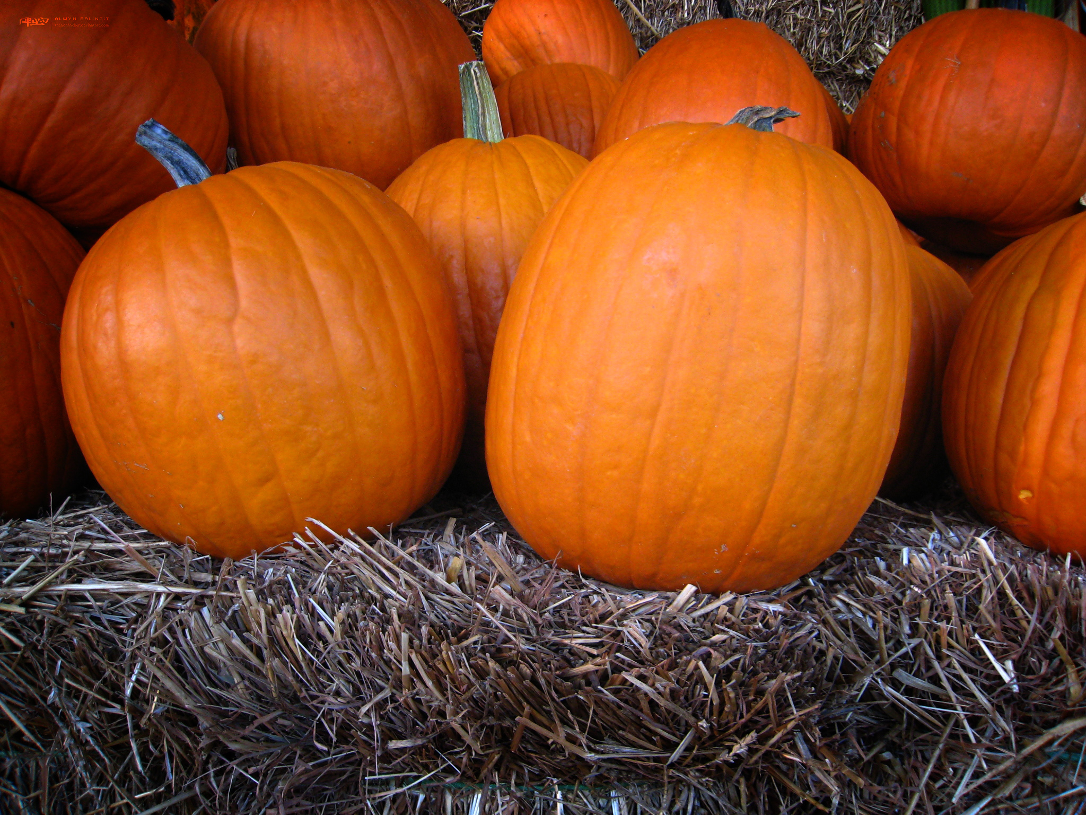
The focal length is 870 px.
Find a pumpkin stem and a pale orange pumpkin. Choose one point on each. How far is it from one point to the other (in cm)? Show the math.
Pumpkin stem: at (479, 104), depth ≈ 91.5 cm
Pale orange pumpkin: at (263, 361), depth ≈ 65.4 cm
Gap in the image plane ≈ 31.9 cm
Depth gap = 91.5 - 65.4 = 26.1 cm
Total distance = √(gap in the image plane² + depth gap²) = √(31.9² + 26.1²) = 41.2 cm
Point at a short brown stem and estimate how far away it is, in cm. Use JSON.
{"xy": [761, 118], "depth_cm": 66.3}
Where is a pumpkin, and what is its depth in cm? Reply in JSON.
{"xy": [702, 360], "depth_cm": 58.7}
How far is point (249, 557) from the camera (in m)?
0.706
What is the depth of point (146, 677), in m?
0.622
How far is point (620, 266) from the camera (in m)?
0.602
